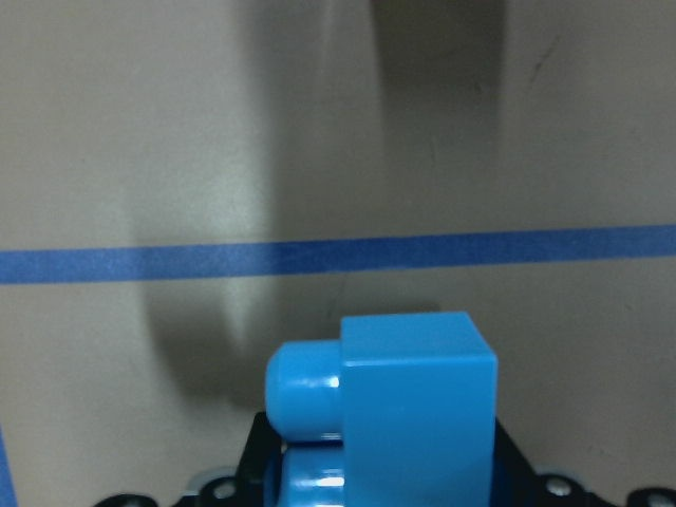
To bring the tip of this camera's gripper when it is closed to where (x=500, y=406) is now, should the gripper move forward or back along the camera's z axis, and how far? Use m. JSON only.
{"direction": "forward", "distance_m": 0.019}

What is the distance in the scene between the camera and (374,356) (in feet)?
0.411

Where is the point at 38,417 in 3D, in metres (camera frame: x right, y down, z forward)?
(-0.107, 0.058, 0.170)

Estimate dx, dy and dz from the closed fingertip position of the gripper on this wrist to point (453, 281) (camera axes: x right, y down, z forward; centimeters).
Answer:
(2.6, -4.9, 0.8)

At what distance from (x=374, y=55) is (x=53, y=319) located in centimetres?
13.7

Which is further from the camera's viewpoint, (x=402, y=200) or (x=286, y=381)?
(x=402, y=200)

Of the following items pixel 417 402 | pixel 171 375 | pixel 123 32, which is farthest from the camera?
pixel 171 375

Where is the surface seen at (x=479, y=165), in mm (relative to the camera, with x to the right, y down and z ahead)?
(44, -28, 158)

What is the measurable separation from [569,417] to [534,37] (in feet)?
0.434

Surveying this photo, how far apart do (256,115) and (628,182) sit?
12.4 centimetres

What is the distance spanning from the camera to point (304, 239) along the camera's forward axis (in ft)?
0.534

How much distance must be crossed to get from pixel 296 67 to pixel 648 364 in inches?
6.31

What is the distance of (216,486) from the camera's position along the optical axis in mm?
115

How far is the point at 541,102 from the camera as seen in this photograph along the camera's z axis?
154 millimetres

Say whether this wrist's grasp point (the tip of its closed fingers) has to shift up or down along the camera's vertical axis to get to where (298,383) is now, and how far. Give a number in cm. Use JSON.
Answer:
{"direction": "up", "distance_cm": 2.2}

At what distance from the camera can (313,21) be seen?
0.484 ft

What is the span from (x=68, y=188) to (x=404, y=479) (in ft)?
0.434

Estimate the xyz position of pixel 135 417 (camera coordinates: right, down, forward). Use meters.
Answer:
(-0.073, 0.058, 0.172)

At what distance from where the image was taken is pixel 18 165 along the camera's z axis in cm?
15.1

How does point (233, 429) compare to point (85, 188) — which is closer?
point (85, 188)

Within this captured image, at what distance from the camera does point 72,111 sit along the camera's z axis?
0.490 feet

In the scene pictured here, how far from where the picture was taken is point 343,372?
124 mm

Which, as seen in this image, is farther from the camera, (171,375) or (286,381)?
(171,375)

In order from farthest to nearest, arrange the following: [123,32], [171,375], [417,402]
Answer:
[171,375] → [123,32] → [417,402]

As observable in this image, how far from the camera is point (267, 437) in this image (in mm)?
138

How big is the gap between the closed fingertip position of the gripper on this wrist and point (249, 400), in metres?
0.048

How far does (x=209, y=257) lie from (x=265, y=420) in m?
0.056
